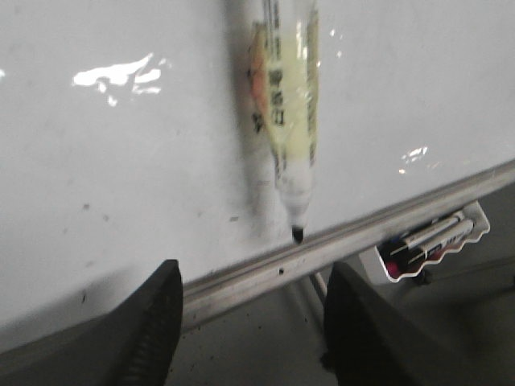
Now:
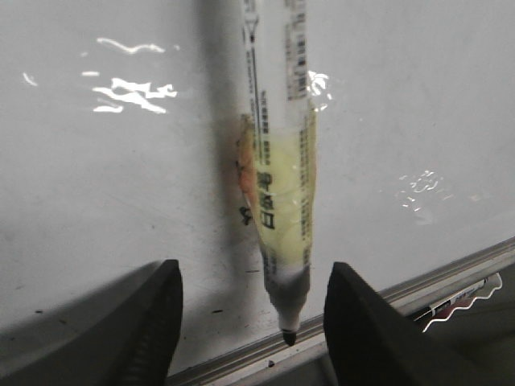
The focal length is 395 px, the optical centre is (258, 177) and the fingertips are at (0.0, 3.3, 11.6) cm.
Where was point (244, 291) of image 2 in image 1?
[256, 202]
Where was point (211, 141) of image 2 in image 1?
[225, 50]
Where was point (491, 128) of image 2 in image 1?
[472, 52]
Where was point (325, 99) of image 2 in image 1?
[325, 14]
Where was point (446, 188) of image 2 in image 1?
[433, 111]
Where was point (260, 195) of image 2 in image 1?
[271, 95]
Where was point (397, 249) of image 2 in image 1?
[390, 169]
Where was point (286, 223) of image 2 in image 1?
[295, 118]
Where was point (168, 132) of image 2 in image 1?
[189, 39]
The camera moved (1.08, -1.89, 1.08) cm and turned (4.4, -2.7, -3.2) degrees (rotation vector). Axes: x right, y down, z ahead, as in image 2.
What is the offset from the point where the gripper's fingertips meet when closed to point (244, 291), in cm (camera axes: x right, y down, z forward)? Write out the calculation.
In image 1: (256, 202)
Lens distortion: small
With the camera's turn undone = (256, 202) rotated by (-4.4, 2.7, 3.2) degrees = (272, 233)
Shift in y = 233 - 291 = -58 px
Pixels from centre = 233 - 177 = 56 px
Depth = (focal length · move down - pixels from centre · move ahead) / shift = (395 · (-1.89) - 56 · 1.08) / (-58) = (-746.55 - 60.48) / (-58) = -807.03 / (-58) = 13.9 cm
Right of the camera = (x - centre x) · depth / focal length = (244 - 258) · 13.9 / 395 = -0.5 cm
Down from the camera = (y - centre y) · depth / focal length = (291 - 177) · 13.9 / 395 = 4.0 cm
From the fingertips = (right, down, depth) - fingertips = (-0.5, 4.0, 13.9) - (0.0, 3.3, 11.6) = (-0.5, 0.7, 2.3) cm
Is that point where the fingertips would close? no
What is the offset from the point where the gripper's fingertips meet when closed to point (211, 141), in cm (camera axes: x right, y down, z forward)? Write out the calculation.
In image 1: (225, 50)
Lens distortion: small
With the camera's turn undone = (225, 50) rotated by (-4.4, 2.7, 3.2) degrees = (250, 82)
Shift in y = 82 - 141 = -59 px
Pixels from centre = 82 - 177 = -95 px
Depth = (focal length · move down - pixels from centre · move ahead) / shift = (395 · (-1.89) - (-95) · 1.08) / (-59) = (-746.55 - (-102.6)) / (-59) = -643.95 / (-59) = 10.9 cm
Right of the camera = (x - centre x) · depth / focal length = (211 - 258) · 10.9 / 395 = -1.3 cm
Down from the camera = (y - centre y) · depth / focal length = (141 - 177) · 10.9 / 395 = -1.0 cm
From the fingertips = (right, down, depth) - fingertips = (-1.3, -1.0, 10.9) - (0.0, 3.3, 11.6) = (-1.3, -4.3, -0.7) cm
Is that point where the fingertips would close? no
